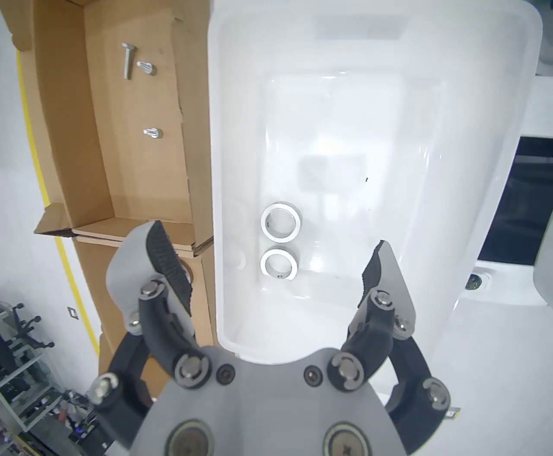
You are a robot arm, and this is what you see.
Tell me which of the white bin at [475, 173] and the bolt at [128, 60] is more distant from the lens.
The bolt.

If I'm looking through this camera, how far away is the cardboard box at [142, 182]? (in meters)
Approximately 0.302 meters.

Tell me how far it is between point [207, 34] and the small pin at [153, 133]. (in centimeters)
Approximately 12.9 centimeters.

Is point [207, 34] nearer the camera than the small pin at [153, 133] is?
Yes.

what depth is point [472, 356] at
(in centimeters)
Approximately 25.5 centimeters.

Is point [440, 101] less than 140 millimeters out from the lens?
No.

